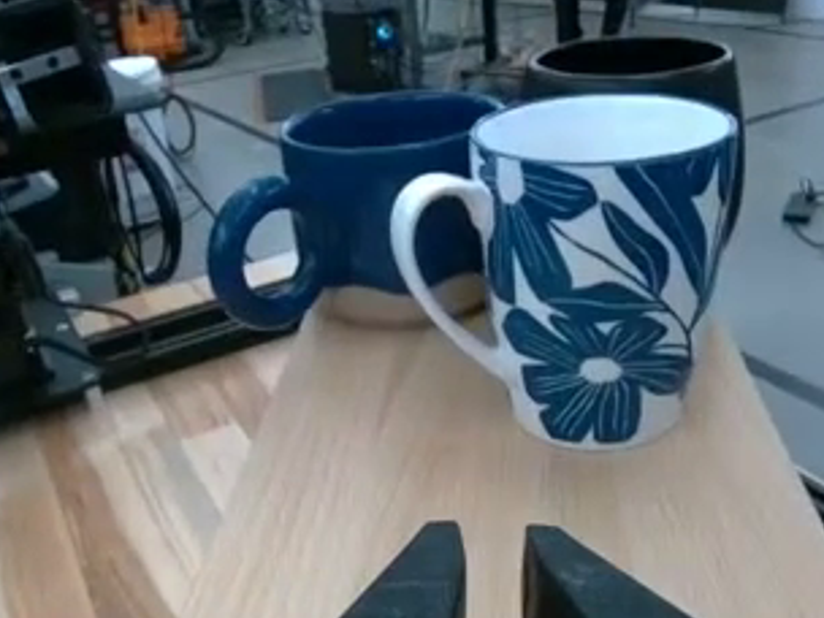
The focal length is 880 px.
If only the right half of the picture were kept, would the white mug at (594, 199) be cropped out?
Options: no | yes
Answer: no
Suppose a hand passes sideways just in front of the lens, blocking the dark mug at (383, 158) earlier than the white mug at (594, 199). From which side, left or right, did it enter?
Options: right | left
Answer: left
